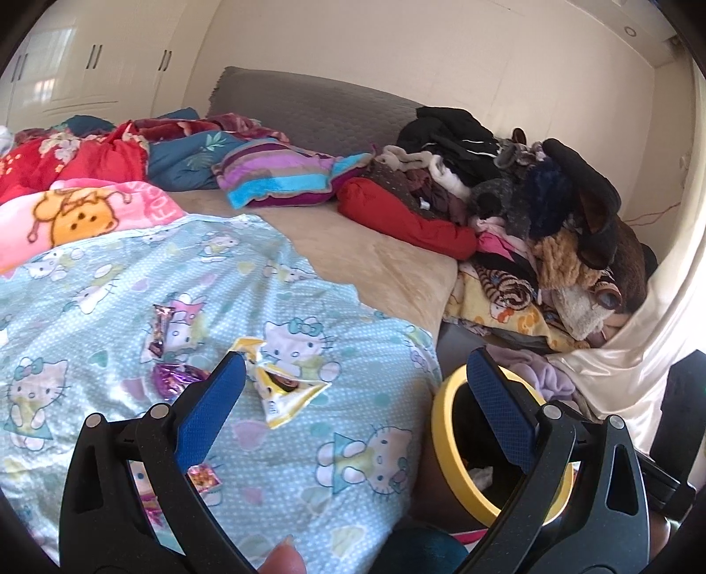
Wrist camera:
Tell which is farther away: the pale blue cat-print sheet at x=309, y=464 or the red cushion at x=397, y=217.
red cushion
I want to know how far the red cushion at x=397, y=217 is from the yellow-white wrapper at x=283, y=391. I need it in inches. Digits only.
28.5
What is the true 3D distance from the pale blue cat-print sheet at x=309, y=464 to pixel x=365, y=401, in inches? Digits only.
4.4
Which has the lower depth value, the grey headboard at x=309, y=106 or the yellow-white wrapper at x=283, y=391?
yellow-white wrapper
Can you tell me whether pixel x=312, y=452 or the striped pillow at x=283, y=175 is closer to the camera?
pixel x=312, y=452
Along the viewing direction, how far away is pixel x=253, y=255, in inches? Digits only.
18.6
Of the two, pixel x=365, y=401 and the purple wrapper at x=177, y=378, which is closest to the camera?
purple wrapper at x=177, y=378
